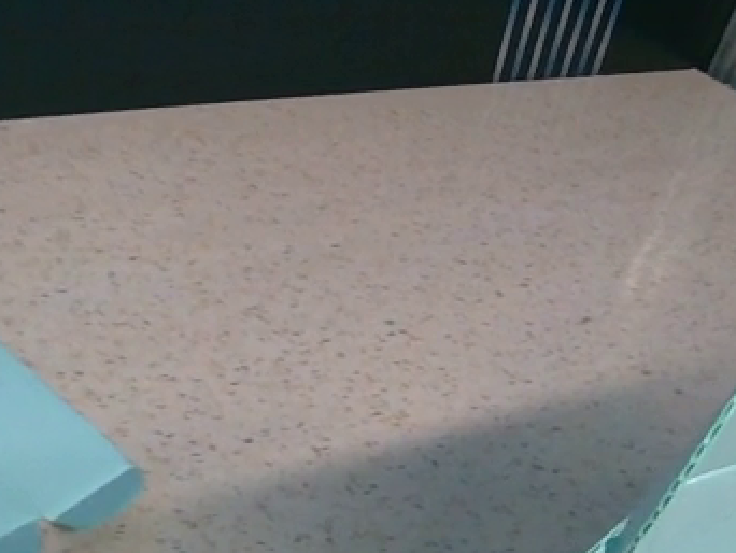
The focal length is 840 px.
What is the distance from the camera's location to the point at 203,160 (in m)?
0.52

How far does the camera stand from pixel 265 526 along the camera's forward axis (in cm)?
30.2

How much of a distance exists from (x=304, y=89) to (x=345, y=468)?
0.36 metres

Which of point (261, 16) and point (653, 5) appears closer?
point (261, 16)

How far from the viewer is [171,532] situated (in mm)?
291

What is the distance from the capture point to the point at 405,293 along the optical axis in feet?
1.45

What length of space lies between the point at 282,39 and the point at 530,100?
0.710 ft

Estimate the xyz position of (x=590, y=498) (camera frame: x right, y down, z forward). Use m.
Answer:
(0.091, 0.091, 0.344)

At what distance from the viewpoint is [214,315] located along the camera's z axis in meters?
0.40

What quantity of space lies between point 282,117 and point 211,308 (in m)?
0.23

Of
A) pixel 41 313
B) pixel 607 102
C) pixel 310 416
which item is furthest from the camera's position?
pixel 607 102

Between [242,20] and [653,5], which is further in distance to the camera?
[653,5]

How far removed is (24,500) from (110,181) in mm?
237

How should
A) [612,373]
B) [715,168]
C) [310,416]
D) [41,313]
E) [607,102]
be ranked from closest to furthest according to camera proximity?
[310,416] → [41,313] → [612,373] → [715,168] → [607,102]

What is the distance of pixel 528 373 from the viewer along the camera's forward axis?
40.4 centimetres

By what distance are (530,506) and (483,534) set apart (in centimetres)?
2.7

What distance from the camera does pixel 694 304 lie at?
483 millimetres

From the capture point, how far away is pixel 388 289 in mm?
442

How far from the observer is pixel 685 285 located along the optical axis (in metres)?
0.50

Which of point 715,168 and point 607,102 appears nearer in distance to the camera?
point 715,168

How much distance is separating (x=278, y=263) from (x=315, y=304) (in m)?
0.04

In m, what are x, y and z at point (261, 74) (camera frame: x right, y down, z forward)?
(-0.075, -0.141, 0.597)

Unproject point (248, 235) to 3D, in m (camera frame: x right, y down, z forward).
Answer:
(-0.066, -0.022, 0.459)
